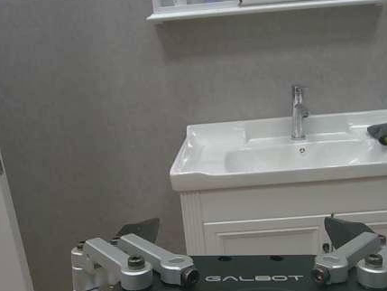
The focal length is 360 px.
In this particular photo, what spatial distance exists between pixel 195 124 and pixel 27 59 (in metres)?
0.642

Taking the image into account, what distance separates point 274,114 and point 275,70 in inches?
6.25

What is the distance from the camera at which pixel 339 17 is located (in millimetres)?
1174

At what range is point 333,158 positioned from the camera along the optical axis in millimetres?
1159

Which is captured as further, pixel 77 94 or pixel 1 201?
pixel 77 94

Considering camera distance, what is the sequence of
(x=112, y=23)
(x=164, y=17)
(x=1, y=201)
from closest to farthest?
(x=1, y=201) < (x=164, y=17) < (x=112, y=23)

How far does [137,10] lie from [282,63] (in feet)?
1.756

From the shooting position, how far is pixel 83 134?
1.366 metres

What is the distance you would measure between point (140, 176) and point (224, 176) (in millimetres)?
597

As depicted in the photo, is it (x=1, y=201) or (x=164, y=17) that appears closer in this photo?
(x=1, y=201)

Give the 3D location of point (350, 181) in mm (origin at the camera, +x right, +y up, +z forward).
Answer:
(386, -90, 844)

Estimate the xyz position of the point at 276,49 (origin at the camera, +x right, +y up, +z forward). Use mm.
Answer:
(291, 336, 1220)

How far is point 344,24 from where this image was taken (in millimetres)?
1178

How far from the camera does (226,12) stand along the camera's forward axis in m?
1.099

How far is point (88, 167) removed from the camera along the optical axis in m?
1.398

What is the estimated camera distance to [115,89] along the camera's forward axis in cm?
131.2

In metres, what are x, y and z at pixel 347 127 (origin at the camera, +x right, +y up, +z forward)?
(0.549, 0.066, 1.228)

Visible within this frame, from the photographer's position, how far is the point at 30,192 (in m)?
1.449

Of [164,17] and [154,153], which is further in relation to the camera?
[154,153]

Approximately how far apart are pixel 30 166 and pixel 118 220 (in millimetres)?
391

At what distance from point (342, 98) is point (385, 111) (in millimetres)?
163

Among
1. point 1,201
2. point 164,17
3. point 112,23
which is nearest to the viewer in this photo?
point 1,201

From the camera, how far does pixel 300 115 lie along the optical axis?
118.7cm
